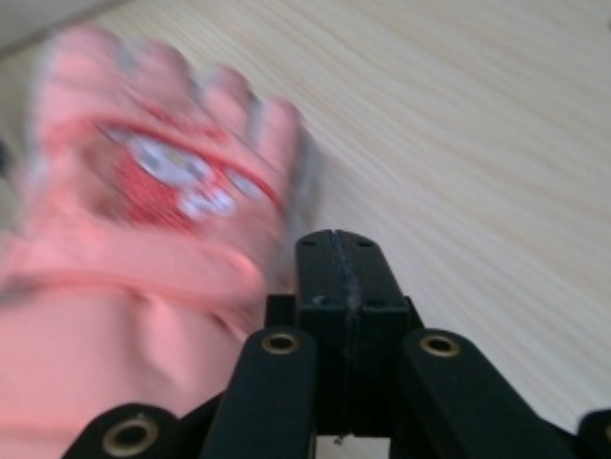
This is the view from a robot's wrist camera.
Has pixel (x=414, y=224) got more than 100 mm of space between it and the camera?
yes
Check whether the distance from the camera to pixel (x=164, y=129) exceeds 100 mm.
yes
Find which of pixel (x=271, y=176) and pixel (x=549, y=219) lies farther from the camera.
pixel (x=549, y=219)
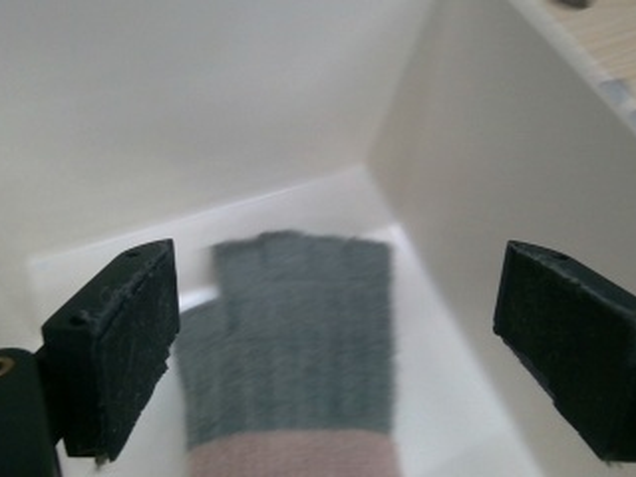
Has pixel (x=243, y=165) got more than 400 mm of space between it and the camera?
no
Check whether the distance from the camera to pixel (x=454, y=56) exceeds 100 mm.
yes
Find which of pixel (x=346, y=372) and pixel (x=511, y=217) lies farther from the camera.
pixel (x=346, y=372)
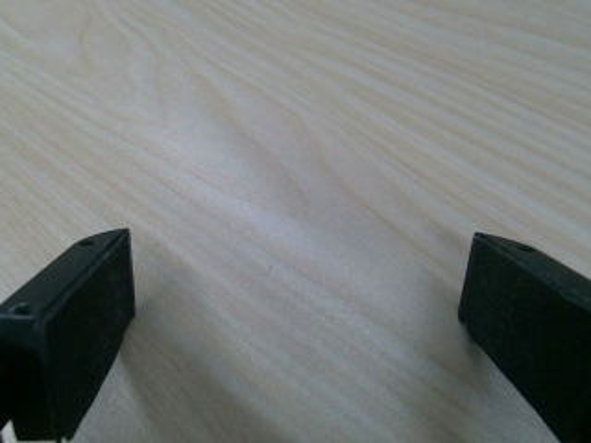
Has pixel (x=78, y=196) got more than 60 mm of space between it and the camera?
yes
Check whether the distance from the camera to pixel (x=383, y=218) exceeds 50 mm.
yes
